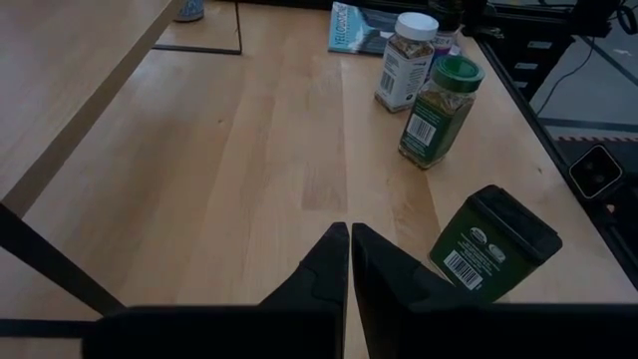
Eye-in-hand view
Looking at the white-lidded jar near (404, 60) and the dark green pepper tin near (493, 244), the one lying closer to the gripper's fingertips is the dark green pepper tin.
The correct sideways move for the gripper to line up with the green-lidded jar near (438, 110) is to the right.
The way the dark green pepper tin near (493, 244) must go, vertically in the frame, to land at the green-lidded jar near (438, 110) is up.
